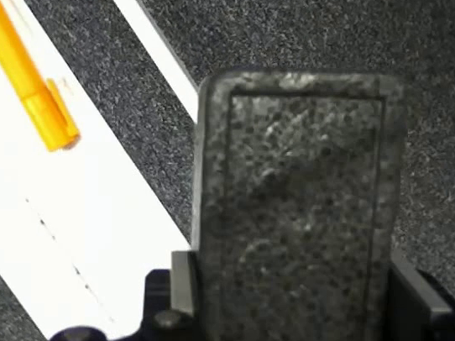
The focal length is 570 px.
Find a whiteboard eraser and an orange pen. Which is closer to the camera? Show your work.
Whiteboard eraser: at (292, 200), depth: about 14.9 cm
Orange pen: at (2, 32), depth: about 28.8 cm
Depths: 14.9 < 28.8
Answer: whiteboard eraser
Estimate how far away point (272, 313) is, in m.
0.155
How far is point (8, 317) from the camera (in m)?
1.281
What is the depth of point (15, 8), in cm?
29.2
